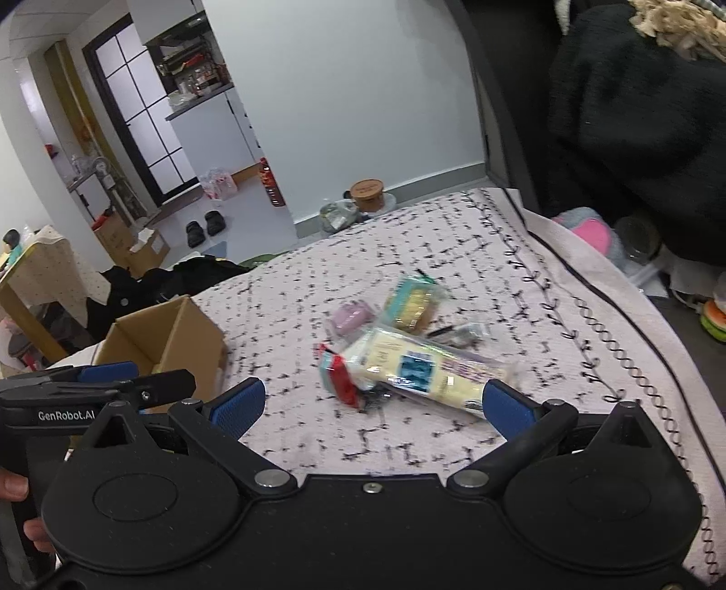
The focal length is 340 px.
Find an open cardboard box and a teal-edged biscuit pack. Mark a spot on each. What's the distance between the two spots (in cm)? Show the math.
Open cardboard box: pixel (181, 336), depth ~ 32.0 cm
Teal-edged biscuit pack: pixel (410, 301), depth ~ 33.0 cm
Difference across the image ~ 24.4 cm
Depth difference = 33.0 - 32.0 = 1.0 cm
Distance = sqrt(difference across the image**2 + depth difference**2) = sqrt(24.4**2 + 1.0**2) = 24.4 cm
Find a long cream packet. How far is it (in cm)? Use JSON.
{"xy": [421, 368], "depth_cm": 26.2}
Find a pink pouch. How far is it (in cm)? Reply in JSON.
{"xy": [351, 315], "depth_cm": 35.3}
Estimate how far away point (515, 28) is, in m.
0.303
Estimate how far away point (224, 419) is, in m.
0.092
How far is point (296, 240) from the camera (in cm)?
149.4
